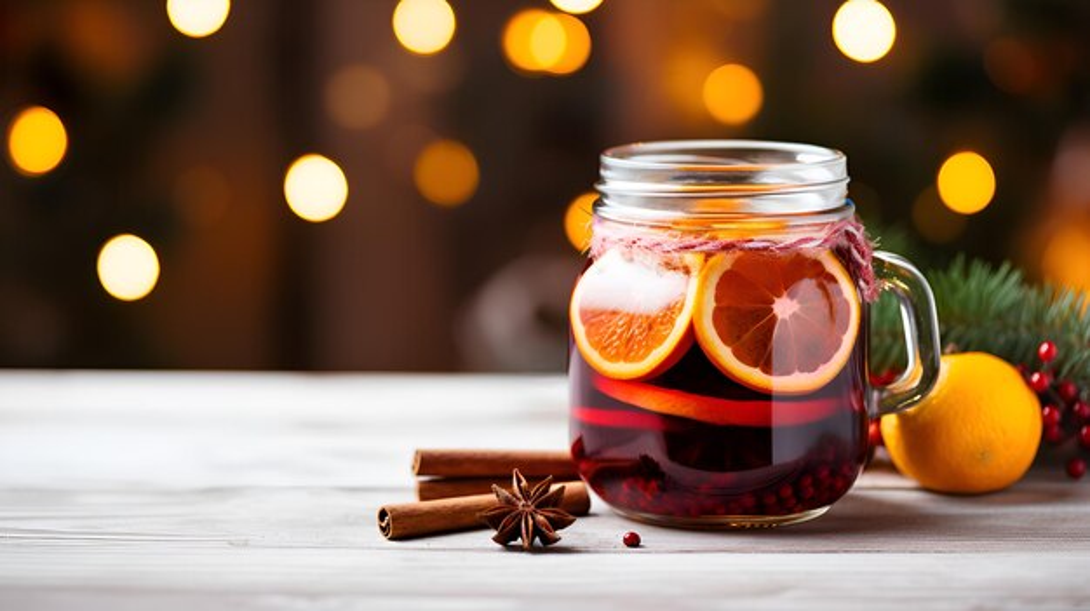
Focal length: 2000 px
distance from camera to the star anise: 684 mm.
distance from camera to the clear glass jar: 661 mm.
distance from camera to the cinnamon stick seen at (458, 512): 695 mm.
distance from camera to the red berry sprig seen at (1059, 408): 780 mm.
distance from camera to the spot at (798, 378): 670 mm.
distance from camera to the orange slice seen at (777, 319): 666 mm.
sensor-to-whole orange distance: 729 mm.
